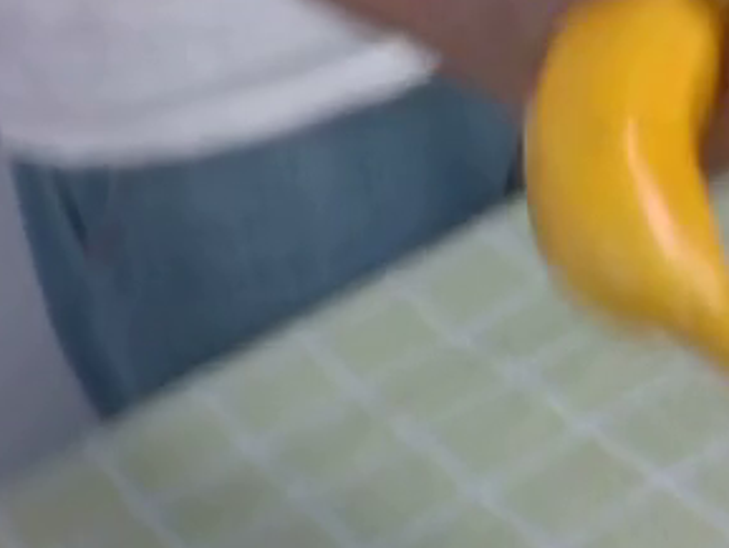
Taking depth into account, what's the distance between pixel (x=311, y=77) and pixel (x=720, y=16)? Round it. Reply in plain English.
Answer: The estimated distance from pixel (x=720, y=16) to pixel (x=311, y=77) is 0.32 m.
Find the real distance, not the image one, between pixel (x=87, y=243) and pixel (x=495, y=359). Round it. Reply in plain English.
Answer: Pixel (x=495, y=359) lies at a distance from pixel (x=87, y=243) of about 0.22 m.
nearer the camera? pixel (x=87, y=243) or pixel (x=218, y=438)
Reply in plain English.
Answer: Looking at pixel (x=87, y=243) and pixel (x=218, y=438), the camera sits closer to pixel (x=218, y=438).
What's farther from the viewpoint: pixel (x=329, y=215) or pixel (x=187, y=521)? Reply in plain English.
Answer: Comparing pixel (x=187, y=521) and pixel (x=329, y=215), the more distant object is pixel (x=329, y=215).
Range to pixel (x=495, y=359)? Round it. Reply in plain English.
Answer: Relative to the camera, pixel (x=495, y=359) sits at a depth of 0.60 m.
Pixel (x=720, y=16) and pixel (x=311, y=77): which one is nearer to the camera? Reply in plain English.
Answer: In the depth comparison of pixel (x=720, y=16) and pixel (x=311, y=77), the closer one is pixel (x=720, y=16).
